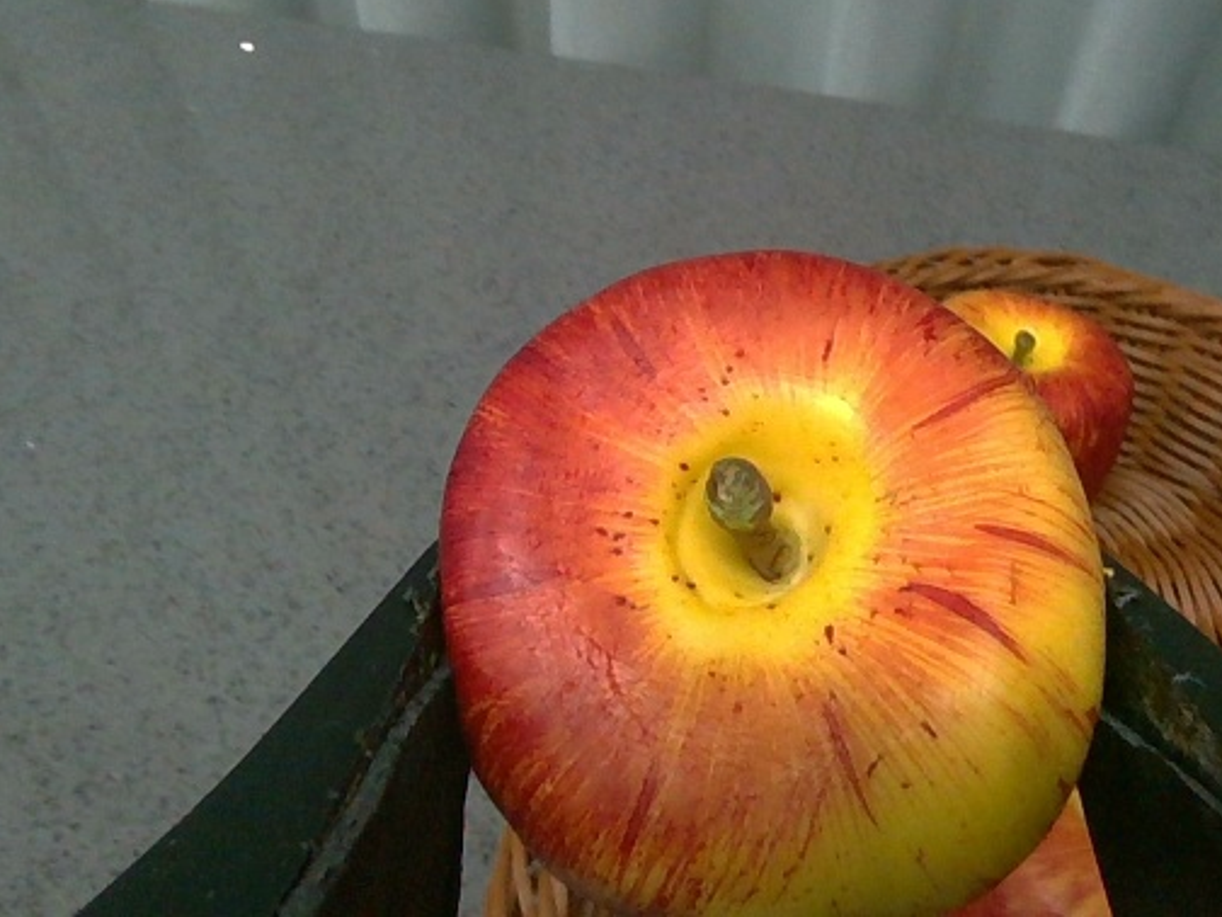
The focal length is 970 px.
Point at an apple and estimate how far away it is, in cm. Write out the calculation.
Pixel: (772, 578)
Edge pixels: (442, 583), (1101, 583)
Apparent size = 1101 - 442 = 659 px
Real size ≈ 5.4 cm
Distance from the camera = focal length · real size / apparent size = 970 · 5.4 / 659 = 7.9 cm
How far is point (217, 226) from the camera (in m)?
0.466
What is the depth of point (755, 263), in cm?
9.3
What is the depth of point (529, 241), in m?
0.456
